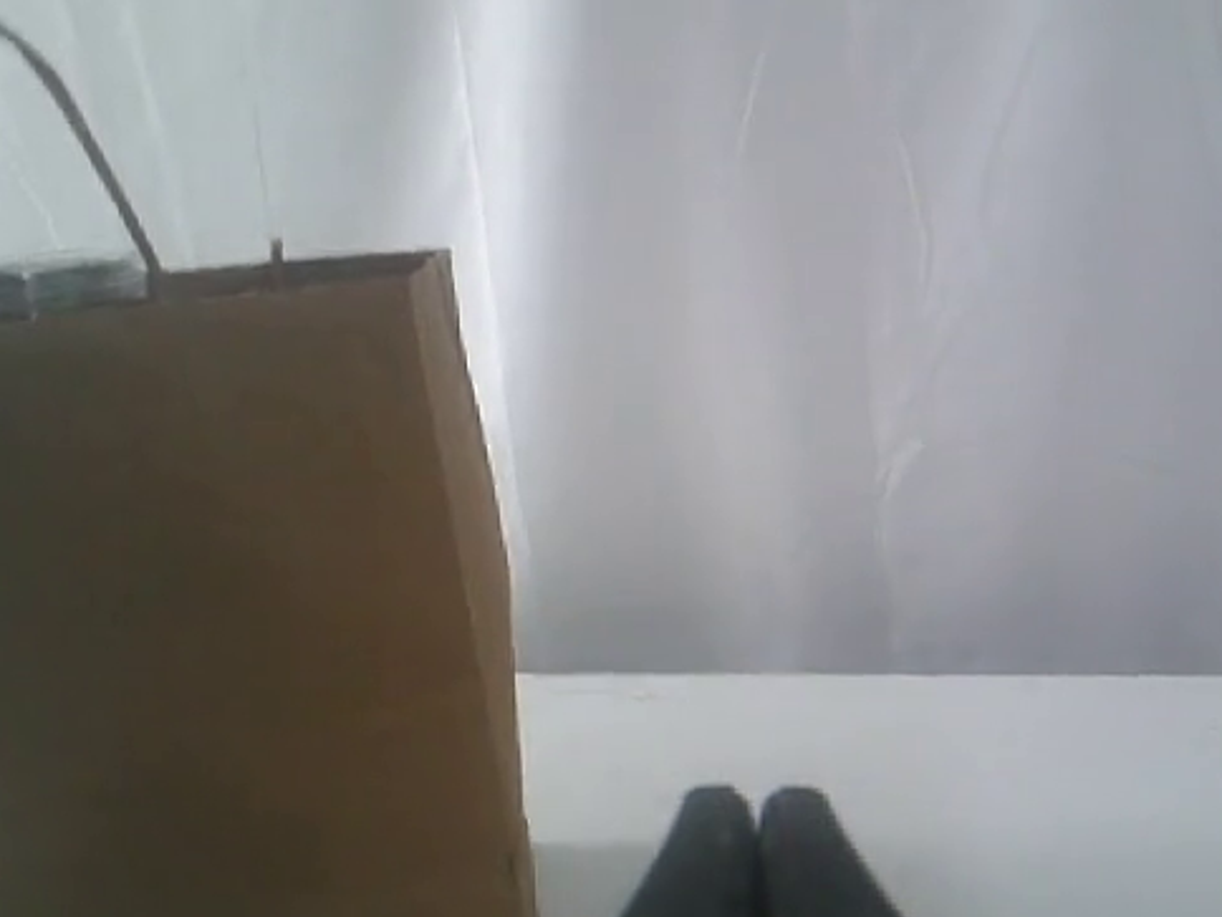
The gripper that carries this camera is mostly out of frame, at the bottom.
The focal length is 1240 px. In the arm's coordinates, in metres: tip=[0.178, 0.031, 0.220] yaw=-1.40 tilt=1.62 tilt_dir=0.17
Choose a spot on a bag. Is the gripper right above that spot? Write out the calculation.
Bag: at (208, 655)
Where the gripper would land: below the picture
Offset right in the picture ≈ -0.165 m
Offset up in the picture ≈ 0.262 m
Picture right, in the arm's axes = (cos(yaw), sin(yaw)) = (cos(-1.40), sin(-1.40)) = (0.170, -0.985)
Picture up, in the arm's axes = (-sin(yaw), cos(yaw)) = (0.985, 0.170)
Move = offset right × picture right + offset up × picture up = -0.165 × (0.170, -0.985) + 0.262 × (0.985, 0.170) = (0.230, 0.207) m
Target = tip + move = (0.178, 0.031) + (0.230, 0.207) = (0.408, 0.238) m
Length of the move = √(0.230² + 0.207²) = 0.309 m
Lined up (within 0.02 m)? 0.309 ≥ 0.02, so no
